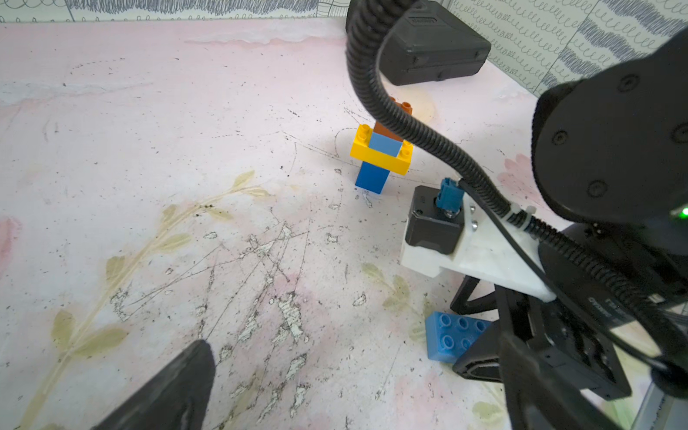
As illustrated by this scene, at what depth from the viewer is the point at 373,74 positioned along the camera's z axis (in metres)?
0.08

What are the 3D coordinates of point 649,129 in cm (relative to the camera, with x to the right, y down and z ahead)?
(10.2, -2.7, 9.2)

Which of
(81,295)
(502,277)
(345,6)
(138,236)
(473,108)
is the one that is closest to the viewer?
(502,277)

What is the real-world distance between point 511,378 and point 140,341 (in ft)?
0.77

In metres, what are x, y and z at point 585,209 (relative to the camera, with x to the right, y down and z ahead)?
(0.091, -0.002, 0.106)

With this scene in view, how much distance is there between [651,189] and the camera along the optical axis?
0.298 feet

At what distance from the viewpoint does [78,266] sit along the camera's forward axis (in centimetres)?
23.8

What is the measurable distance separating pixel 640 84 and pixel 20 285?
369mm

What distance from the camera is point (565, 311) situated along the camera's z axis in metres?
0.17

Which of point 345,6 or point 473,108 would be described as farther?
point 345,6

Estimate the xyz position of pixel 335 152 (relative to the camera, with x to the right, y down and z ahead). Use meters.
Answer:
(-0.010, -0.074, 0.367)

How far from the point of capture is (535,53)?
2.091 feet

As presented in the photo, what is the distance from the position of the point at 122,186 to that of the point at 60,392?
0.513ft

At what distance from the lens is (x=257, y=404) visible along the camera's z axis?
214 millimetres

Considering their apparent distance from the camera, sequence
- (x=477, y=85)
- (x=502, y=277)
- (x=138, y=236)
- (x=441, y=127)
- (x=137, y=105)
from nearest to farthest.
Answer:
1. (x=502, y=277)
2. (x=138, y=236)
3. (x=137, y=105)
4. (x=441, y=127)
5. (x=477, y=85)

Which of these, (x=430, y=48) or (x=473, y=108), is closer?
(x=430, y=48)

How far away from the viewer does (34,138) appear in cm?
29.1

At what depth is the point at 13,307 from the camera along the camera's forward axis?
0.709ft

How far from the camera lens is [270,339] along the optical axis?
23.7 cm

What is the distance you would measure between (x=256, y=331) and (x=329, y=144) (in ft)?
0.72

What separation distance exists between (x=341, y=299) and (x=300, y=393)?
0.236 feet

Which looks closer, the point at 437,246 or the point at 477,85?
the point at 437,246

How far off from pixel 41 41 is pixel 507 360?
568 millimetres
